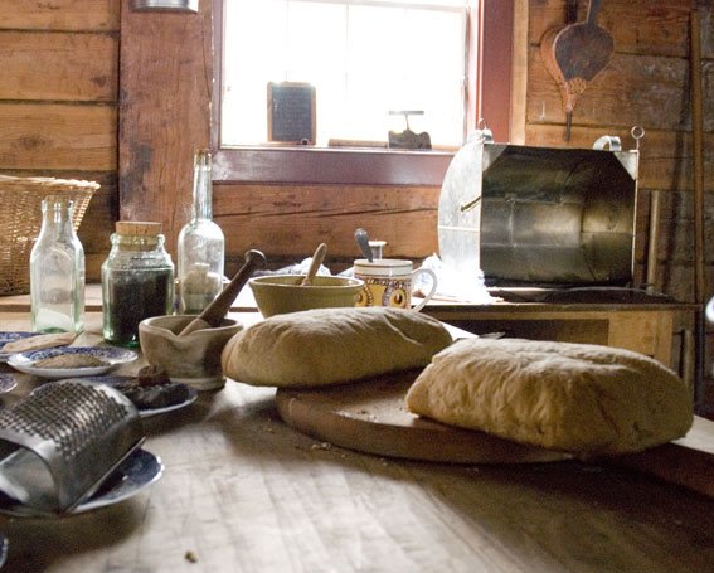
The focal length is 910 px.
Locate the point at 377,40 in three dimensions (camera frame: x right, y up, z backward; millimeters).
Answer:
(85, 1026, -3816)

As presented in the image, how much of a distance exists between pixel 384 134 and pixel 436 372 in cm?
290

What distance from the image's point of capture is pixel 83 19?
135 inches

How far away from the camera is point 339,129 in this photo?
3.81m

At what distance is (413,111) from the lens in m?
3.66

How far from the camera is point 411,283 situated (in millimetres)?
1821

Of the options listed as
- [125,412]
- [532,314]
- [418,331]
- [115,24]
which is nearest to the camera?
[125,412]

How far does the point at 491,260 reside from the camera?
3.13m

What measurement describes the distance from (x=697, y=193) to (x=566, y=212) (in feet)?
2.96

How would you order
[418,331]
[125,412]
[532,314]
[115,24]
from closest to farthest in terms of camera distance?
1. [125,412]
2. [418,331]
3. [532,314]
4. [115,24]

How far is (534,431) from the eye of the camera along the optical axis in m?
0.92

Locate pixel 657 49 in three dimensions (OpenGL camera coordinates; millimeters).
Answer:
(1283, 1008, -3856)

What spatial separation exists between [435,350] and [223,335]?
12.3 inches

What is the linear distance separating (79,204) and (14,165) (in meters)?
0.72

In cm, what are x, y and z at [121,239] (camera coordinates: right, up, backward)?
(-42, 8, -163)

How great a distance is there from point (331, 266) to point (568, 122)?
44.6 inches

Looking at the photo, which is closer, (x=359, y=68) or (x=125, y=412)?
(x=125, y=412)

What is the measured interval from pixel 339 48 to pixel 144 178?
0.99m

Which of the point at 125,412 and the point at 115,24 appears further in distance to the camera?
the point at 115,24

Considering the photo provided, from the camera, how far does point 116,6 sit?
3450mm

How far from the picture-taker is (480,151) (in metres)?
2.90

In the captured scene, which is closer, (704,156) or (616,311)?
(616,311)

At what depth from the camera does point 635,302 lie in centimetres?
285
